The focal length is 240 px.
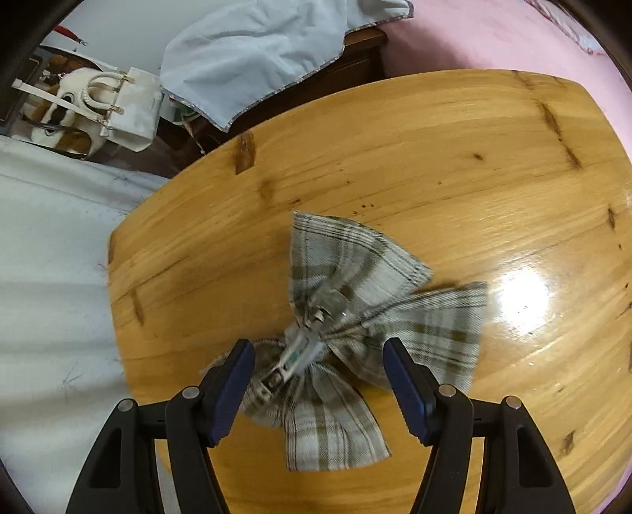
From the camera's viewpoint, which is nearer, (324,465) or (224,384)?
(224,384)

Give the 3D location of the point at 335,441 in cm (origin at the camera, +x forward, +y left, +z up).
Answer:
(11.1, -0.9, -8.9)

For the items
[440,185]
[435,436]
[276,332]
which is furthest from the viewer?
[276,332]

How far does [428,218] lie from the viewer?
0.419 ft

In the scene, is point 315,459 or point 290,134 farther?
point 290,134

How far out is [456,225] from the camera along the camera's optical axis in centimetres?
12.3

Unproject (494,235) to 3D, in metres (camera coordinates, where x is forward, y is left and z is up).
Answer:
(0.116, -0.104, 0.025)

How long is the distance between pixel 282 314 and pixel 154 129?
548 mm

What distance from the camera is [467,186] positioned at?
0.12 metres

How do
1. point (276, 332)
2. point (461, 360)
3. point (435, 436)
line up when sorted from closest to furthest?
point (435, 436) → point (461, 360) → point (276, 332)

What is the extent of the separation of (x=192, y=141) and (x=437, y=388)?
921mm

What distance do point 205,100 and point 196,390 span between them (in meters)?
0.51

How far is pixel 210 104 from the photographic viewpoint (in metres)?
0.36

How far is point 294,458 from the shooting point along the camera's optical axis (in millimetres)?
110

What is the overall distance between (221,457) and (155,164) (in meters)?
0.82

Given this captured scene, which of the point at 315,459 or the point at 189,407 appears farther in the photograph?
the point at 315,459

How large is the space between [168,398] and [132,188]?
0.53 metres

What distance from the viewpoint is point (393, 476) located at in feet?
0.40

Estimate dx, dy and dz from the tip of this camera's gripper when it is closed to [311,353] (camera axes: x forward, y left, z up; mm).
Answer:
(-10, 5, -2)

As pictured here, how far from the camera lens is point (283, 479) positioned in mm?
144

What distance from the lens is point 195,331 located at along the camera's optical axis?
16.9 centimetres

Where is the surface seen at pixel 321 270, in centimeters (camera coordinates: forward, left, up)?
(11.2, -0.1, 0.3)

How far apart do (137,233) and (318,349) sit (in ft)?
0.72

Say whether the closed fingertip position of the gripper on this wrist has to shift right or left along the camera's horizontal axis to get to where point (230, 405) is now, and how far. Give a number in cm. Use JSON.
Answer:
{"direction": "left", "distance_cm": 3.4}

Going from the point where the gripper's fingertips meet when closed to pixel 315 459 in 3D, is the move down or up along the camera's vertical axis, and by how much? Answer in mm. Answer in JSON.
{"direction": "down", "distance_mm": 64}

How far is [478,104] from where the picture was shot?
11.7cm

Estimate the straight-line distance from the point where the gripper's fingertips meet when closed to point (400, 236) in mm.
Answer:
75
